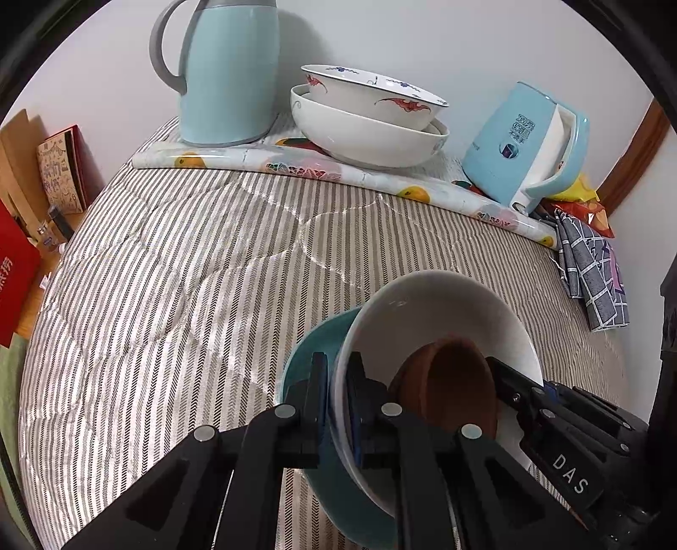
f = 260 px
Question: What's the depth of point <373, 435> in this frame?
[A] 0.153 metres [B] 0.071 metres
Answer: B

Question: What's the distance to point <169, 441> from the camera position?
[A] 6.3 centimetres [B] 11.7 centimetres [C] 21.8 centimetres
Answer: B

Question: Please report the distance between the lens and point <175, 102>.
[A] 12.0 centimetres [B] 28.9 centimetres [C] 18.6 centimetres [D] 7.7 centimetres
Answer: B

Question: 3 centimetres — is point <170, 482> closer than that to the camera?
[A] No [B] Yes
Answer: A

